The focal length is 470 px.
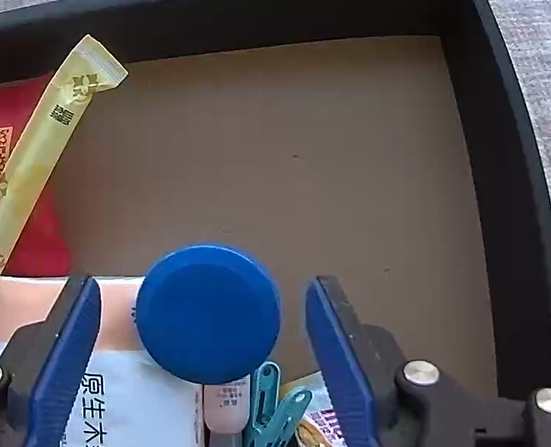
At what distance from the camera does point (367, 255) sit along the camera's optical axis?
22.2 centimetres

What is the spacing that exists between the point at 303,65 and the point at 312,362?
5.80 inches

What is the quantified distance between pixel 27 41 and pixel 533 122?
27.8cm

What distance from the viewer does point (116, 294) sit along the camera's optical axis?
16.3cm

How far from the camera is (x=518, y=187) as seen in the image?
0.19 metres

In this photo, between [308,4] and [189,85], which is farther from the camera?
[189,85]

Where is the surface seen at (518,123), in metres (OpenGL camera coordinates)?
(0.111, 0.041, -0.189)

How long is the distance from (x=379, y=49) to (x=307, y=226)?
10.4 cm

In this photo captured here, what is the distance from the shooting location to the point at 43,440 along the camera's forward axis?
2.79 inches

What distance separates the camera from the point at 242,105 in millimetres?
229

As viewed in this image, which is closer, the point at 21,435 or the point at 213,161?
the point at 21,435

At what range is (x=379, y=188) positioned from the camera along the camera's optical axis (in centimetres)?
22.7

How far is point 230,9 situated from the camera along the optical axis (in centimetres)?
20.2

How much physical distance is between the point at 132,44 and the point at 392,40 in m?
0.14

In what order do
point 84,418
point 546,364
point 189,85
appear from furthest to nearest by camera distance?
point 189,85
point 546,364
point 84,418

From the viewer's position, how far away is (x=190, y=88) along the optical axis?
0.750 feet

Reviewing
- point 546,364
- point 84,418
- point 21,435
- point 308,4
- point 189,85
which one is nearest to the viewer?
point 21,435

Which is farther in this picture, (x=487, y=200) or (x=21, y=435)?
(x=487, y=200)

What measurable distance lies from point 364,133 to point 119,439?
0.583 feet

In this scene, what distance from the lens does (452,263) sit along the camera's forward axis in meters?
0.22

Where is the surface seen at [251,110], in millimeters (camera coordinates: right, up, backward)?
(-11, 56, -229)

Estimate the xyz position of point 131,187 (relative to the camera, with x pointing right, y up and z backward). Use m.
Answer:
(-0.069, 0.017, -0.219)

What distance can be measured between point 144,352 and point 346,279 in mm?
101
